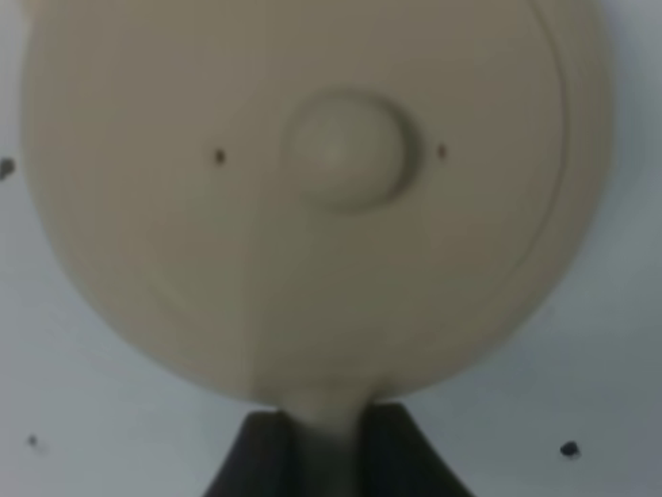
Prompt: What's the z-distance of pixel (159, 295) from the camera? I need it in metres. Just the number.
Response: 0.167

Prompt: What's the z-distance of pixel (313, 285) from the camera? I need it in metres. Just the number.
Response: 0.162

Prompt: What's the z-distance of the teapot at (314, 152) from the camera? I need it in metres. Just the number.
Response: 0.152

